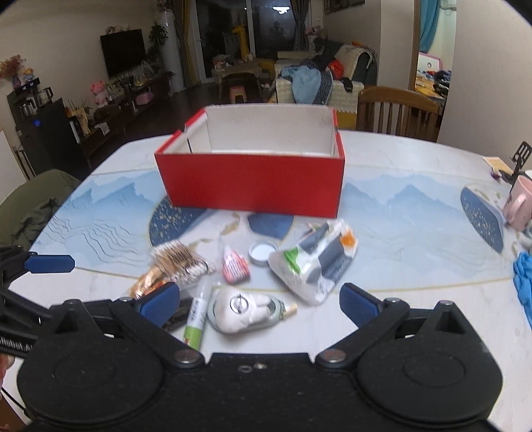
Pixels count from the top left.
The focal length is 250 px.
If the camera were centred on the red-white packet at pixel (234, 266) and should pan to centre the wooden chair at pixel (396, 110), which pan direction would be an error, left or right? left
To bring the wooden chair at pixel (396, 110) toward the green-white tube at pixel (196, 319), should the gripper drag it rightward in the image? no
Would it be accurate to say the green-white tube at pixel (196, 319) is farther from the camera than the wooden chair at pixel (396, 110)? no
